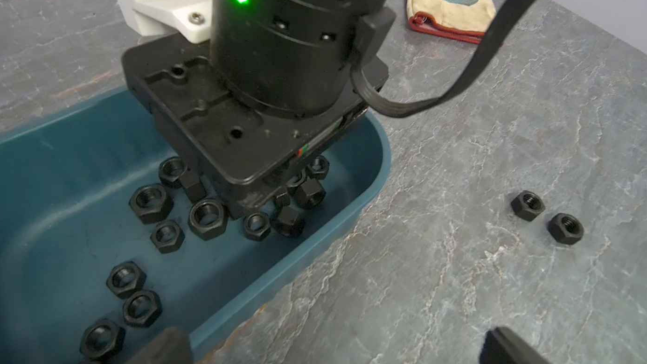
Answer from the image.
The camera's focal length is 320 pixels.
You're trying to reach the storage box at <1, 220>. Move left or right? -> left
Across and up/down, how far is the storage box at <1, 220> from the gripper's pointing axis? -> left by 20.3 cm / down by 2.7 cm
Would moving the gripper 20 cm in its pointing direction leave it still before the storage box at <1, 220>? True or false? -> false
